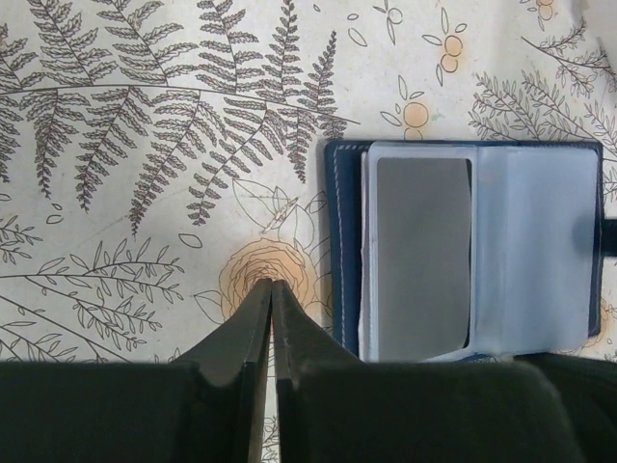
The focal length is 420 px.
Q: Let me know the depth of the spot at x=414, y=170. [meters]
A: 0.174 m.
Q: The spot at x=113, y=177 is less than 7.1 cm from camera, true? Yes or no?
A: No.
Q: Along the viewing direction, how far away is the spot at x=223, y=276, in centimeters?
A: 15.7 cm.
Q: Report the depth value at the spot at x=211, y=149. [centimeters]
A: 15.1 cm.
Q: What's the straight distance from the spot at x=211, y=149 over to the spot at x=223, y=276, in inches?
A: 1.9 in.
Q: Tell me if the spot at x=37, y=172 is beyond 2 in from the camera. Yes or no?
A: Yes.
